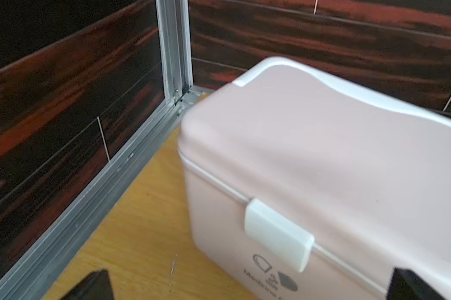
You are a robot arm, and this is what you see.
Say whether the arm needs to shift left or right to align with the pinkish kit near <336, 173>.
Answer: Right
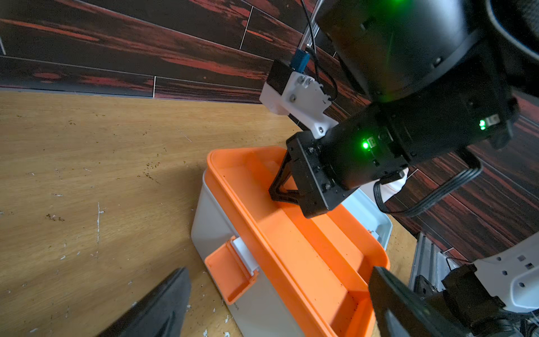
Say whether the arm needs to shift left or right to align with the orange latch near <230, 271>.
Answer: Left
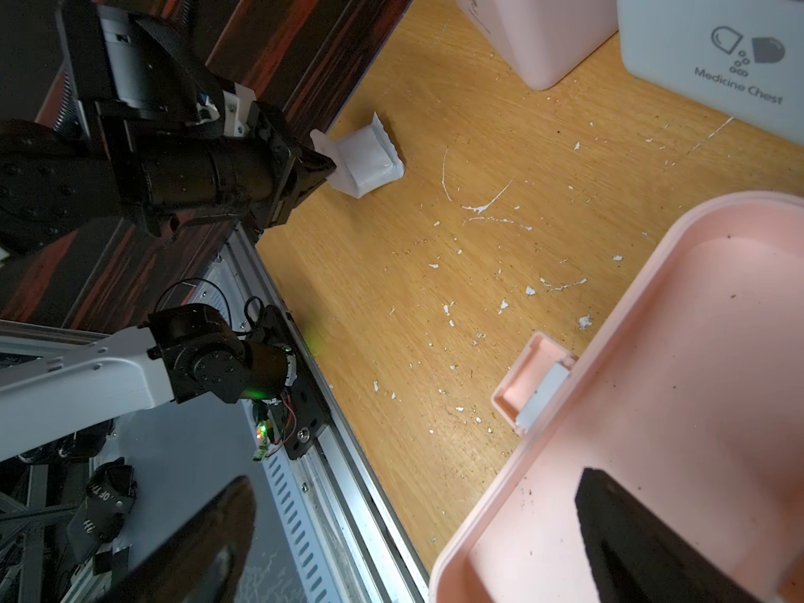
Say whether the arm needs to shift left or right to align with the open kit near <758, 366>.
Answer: Right
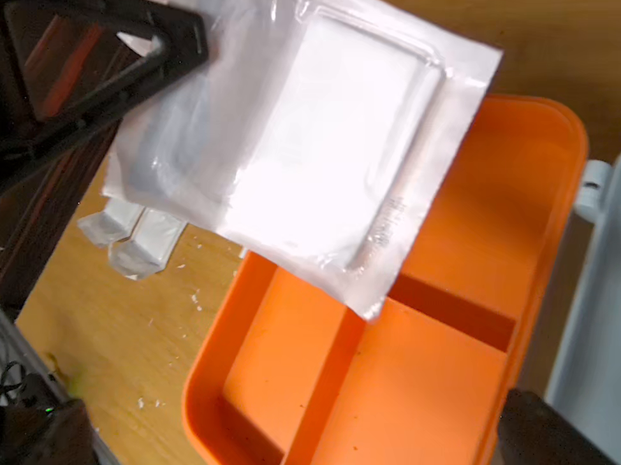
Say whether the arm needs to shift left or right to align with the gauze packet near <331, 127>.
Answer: Right
